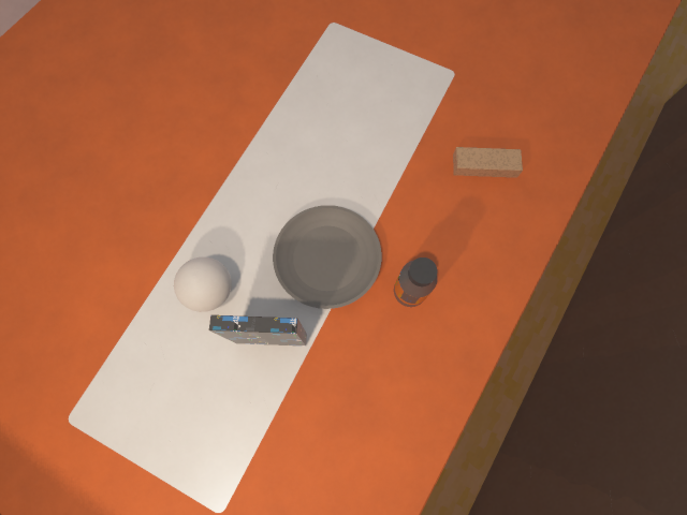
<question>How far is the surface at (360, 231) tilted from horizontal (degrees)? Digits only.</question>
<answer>27</answer>
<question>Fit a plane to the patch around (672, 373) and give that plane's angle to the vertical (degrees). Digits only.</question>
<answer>0</answer>
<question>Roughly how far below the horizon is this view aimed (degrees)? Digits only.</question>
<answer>72</answer>
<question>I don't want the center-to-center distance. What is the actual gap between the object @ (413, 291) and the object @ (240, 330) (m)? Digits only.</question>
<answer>0.121</answer>
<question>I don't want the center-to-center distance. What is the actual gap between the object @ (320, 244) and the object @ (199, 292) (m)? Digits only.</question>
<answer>0.055</answer>
